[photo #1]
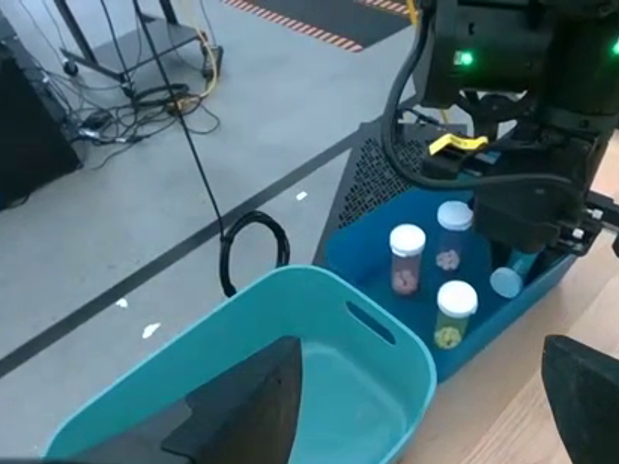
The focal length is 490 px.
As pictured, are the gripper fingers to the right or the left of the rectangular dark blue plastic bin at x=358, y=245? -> Right
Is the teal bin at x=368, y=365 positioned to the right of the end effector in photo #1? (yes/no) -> No
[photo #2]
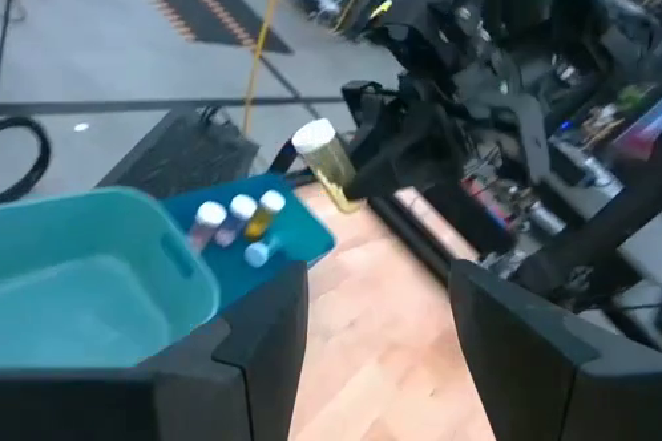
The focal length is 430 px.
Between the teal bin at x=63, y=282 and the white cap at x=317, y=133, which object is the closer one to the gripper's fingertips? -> The white cap
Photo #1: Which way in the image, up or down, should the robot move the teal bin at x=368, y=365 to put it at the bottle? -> Up
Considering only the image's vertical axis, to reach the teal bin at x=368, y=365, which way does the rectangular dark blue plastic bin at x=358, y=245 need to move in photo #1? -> Down
